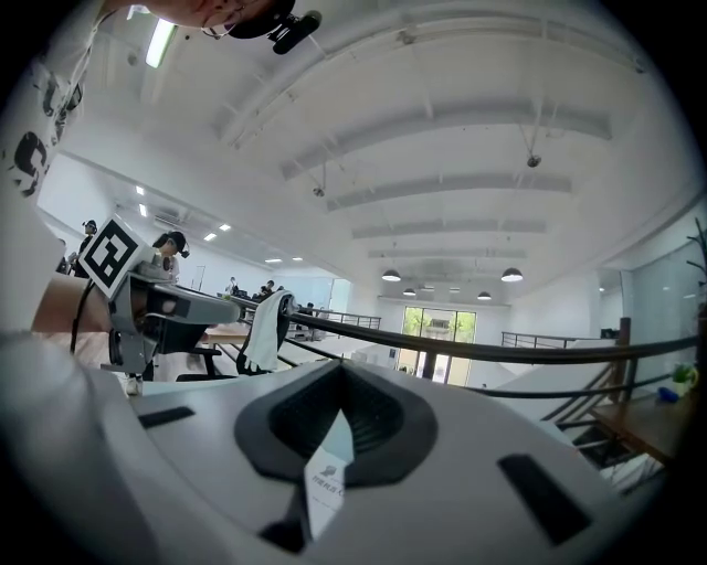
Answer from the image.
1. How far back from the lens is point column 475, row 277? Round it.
542 cm
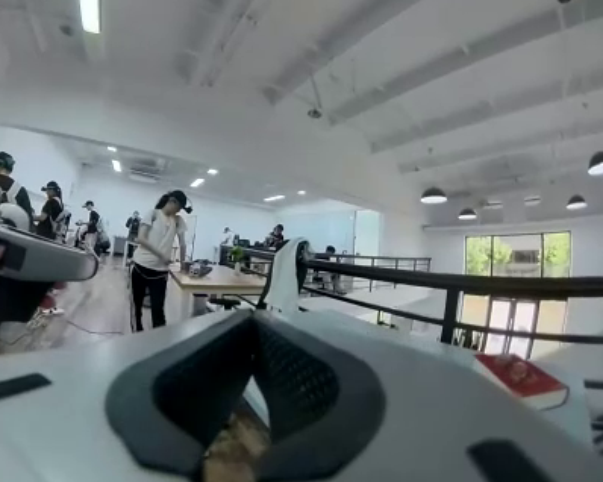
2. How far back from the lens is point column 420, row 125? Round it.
432 cm
